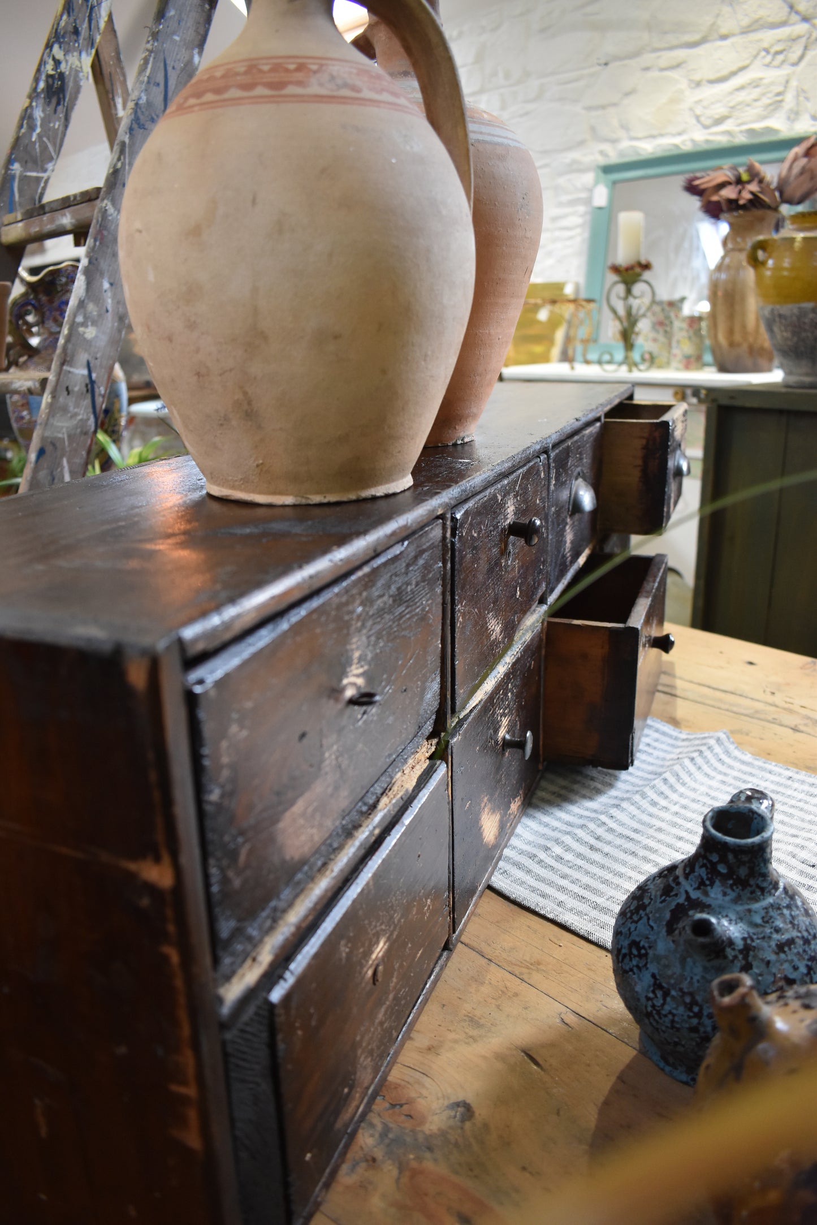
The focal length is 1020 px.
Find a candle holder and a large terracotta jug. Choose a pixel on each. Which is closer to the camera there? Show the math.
Candle holder: pixel (629, 311), depth ≈ 211.2 cm
Large terracotta jug: pixel (739, 298), depth ≈ 184.5 cm
Compare the depths: 184.5 < 211.2
Closer: large terracotta jug
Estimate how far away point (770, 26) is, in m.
2.020
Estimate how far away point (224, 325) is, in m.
0.787
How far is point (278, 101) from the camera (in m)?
0.782
